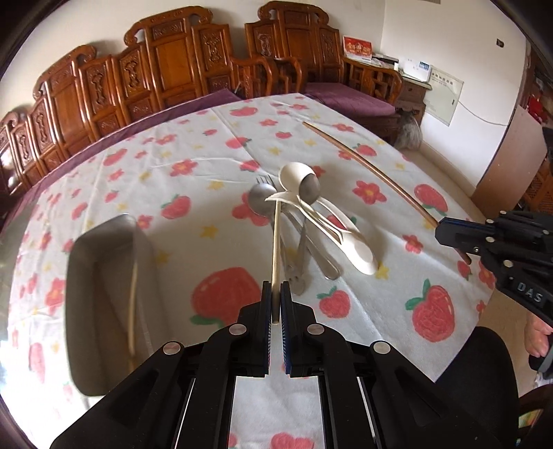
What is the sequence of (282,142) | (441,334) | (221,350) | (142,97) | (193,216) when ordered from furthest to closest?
(142,97), (282,142), (193,216), (441,334), (221,350)

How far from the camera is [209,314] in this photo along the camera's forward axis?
20.5 cm

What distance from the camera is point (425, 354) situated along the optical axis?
0.167 m

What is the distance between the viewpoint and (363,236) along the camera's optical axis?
266 millimetres

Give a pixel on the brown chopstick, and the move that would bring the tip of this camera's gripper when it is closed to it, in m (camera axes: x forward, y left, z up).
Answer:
(363, 162), offset (0.238, -0.168, 0.174)

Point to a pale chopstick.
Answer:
(275, 248)

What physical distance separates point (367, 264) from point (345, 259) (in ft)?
0.094

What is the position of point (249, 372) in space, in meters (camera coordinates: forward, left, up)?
(0.066, 0.010, -0.051)

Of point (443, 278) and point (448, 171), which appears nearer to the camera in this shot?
point (443, 278)

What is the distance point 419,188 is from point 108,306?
0.536 metres

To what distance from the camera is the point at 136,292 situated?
0.213 meters

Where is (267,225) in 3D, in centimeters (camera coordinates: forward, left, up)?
(27.7, 1.1, 1.3)

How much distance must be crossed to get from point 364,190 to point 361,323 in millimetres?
212

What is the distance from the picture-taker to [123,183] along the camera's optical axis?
34.6 centimetres

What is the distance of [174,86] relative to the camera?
881mm

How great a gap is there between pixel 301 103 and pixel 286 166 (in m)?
0.413

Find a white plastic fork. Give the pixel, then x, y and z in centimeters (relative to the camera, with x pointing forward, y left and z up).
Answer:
[311,210], at (26.4, -4.4, 3.0)

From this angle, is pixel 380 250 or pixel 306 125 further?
pixel 306 125

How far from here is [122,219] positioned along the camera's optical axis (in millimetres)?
220

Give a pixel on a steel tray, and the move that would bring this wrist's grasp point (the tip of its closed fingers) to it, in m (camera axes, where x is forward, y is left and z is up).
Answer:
(103, 293), offset (0.077, 0.232, -0.044)

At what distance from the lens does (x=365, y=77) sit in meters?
1.018

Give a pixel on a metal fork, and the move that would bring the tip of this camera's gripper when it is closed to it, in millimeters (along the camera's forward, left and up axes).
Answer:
(314, 251), offset (122, -46, 15)
